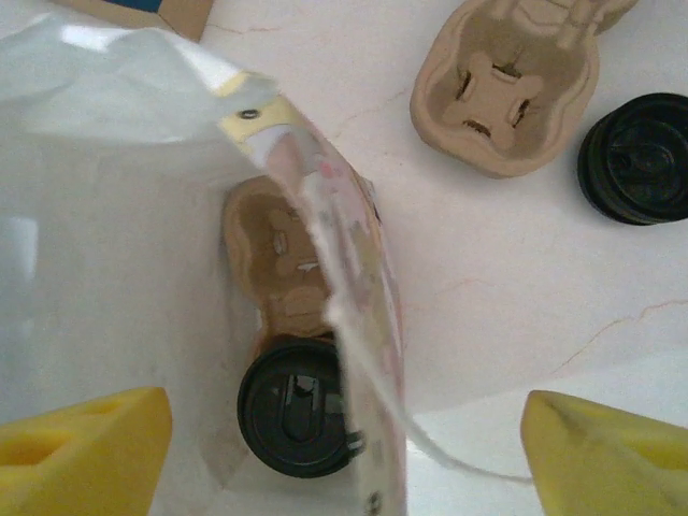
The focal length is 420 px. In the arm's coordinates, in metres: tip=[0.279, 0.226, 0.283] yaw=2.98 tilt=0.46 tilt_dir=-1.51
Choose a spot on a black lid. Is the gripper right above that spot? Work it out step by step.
Black lid: at (290, 409)
Spot straight below the gripper: (382, 293)
Error right in the image ≈ -0.053 m
Error up in the image ≈ -0.061 m
Image right, in the arm's axes = (cos(yaw), sin(yaw)) = (cos(2.98), sin(2.98)) = (-0.987, 0.161)
Image up, in the arm's axes = (-sin(yaw), cos(yaw)) = (-0.161, -0.987)
Move = error right · image right + error up · image up = -0.053 · (-0.987, 0.161) + (-0.061) · (-0.161, -0.987) = (0.062, 0.052) m
Goal = tip + move = (0.279, 0.226) + (0.062, 0.052) = (0.341, 0.278) m
Distance to move = √(0.062² + 0.052²) = 0.081 m
Lined up (within 0.02 m)? 0.081 ≥ 0.02, so no
